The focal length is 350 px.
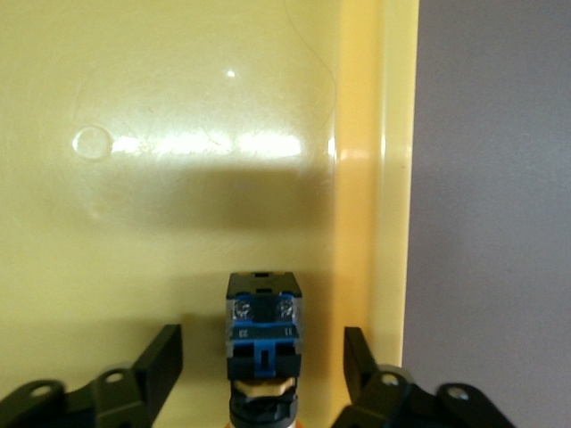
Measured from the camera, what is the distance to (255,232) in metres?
0.16

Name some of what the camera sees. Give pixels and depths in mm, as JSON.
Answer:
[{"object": "button", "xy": [263, 333], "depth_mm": 133}]

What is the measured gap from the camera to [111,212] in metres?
0.15

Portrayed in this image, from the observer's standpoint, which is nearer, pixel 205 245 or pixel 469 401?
pixel 469 401

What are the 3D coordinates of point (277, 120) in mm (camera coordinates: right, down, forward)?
(-5, -43, 158)

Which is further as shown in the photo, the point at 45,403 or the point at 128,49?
the point at 128,49

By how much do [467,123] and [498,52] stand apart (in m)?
0.04

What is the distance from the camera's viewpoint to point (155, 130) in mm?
153

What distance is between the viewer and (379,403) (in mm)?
98

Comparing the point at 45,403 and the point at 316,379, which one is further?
the point at 316,379

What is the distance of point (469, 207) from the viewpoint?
0.578 feet

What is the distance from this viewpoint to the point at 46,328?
0.516ft

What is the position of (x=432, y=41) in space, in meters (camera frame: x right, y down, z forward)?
(0.069, -0.084, 0.165)

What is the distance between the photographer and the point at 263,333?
0.13 metres

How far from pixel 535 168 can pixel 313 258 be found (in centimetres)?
12.6

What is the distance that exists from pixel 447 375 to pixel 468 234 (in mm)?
78

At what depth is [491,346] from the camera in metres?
0.19

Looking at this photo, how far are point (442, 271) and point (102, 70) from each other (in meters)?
0.19
